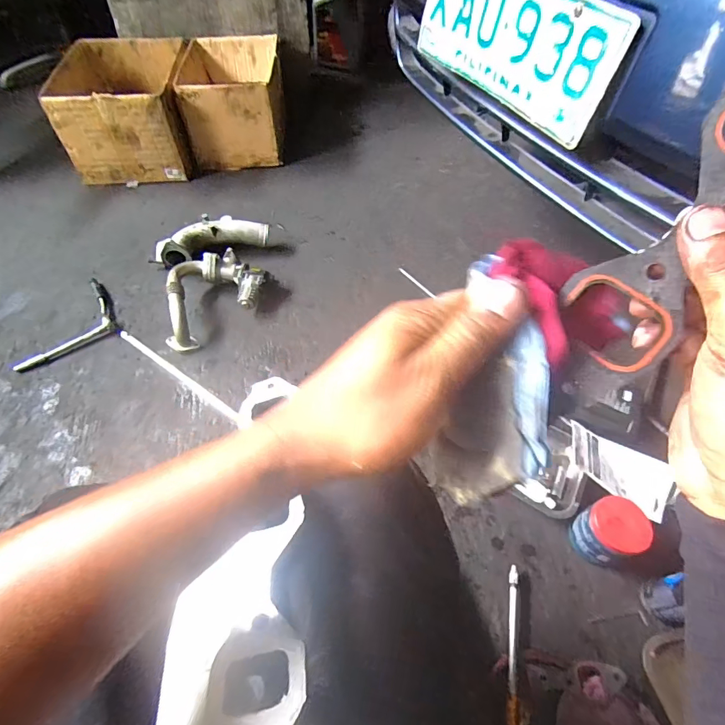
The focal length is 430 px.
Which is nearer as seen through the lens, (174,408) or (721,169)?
(721,169)

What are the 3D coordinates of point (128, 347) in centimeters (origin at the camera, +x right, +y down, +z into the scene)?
(-54.7, -3.4, 101.3)

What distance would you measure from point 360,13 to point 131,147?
1057 mm

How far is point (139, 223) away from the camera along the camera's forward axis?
1275mm

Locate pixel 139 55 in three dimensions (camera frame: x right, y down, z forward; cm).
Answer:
(-74.0, -102.0, 143.9)

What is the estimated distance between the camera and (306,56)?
4.961 feet

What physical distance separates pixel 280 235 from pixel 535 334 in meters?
1.132

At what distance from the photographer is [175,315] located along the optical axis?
3.222 ft

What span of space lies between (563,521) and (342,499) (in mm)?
619

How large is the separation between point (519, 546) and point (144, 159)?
1452mm

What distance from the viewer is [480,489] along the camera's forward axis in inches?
10.37

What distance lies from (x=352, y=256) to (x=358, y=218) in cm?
14.4

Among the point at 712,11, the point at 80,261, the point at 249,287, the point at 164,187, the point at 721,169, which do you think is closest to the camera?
the point at 721,169

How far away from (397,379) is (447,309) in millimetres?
51

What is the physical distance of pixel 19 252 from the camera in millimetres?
1172

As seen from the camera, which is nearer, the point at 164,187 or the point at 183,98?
the point at 183,98

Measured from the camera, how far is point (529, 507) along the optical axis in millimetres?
816

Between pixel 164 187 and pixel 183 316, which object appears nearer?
pixel 183 316

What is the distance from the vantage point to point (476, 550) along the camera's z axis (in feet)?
2.472

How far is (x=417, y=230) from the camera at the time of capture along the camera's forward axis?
1281 millimetres

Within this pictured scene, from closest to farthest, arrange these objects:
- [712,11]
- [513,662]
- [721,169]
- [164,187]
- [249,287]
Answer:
[721,169] → [712,11] → [513,662] → [249,287] → [164,187]

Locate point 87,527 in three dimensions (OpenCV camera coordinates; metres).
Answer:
(-0.124, 0.074, 0.195)

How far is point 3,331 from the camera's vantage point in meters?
1.024
